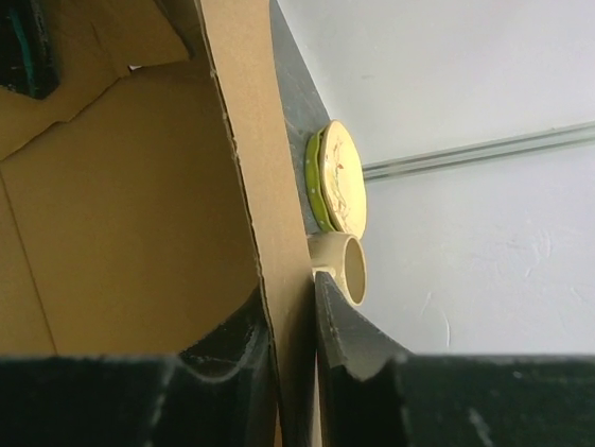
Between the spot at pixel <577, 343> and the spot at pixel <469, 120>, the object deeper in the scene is the spot at pixel <469, 120>.
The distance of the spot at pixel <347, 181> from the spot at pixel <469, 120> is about 25cm.
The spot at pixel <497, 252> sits 66cm from the camera.
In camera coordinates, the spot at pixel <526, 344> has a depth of 56cm.
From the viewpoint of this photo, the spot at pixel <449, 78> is 70cm away.
